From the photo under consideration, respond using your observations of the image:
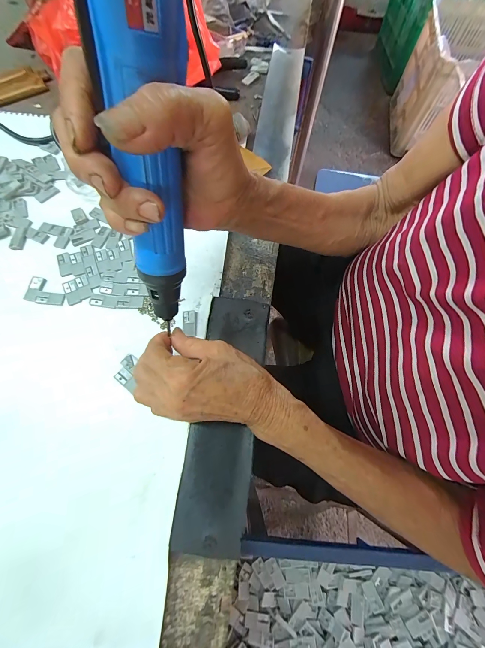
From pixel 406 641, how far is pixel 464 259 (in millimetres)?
406

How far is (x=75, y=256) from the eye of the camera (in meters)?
0.304

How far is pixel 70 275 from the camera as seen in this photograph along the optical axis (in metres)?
0.296

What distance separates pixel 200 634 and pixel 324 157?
1.528 meters

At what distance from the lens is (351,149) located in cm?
131.5

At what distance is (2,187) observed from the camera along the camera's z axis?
1.095 ft

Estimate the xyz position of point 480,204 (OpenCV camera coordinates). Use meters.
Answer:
(0.145, -0.073, 0.162)

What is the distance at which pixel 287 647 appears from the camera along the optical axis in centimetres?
28.8

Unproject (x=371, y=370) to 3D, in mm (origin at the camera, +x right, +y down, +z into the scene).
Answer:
(121, 44, 249)

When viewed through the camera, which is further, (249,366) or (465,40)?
(465,40)

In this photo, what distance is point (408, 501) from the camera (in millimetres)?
187

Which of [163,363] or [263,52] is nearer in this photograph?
[163,363]

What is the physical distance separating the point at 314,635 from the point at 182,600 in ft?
0.678

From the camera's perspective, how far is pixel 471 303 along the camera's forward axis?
0.169m

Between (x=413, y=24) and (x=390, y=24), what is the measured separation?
231 millimetres

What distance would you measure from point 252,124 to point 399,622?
65.5cm

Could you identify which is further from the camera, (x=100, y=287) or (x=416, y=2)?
(x=416, y=2)

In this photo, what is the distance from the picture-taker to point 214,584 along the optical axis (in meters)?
0.200

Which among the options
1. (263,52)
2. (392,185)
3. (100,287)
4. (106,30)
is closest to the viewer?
(106,30)

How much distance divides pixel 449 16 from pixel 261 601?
195.7 cm

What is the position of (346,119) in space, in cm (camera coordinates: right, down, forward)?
(55.9, -109.1, 142.3)

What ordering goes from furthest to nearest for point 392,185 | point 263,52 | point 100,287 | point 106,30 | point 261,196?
point 263,52, point 100,287, point 392,185, point 261,196, point 106,30

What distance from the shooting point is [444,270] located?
18.8 centimetres
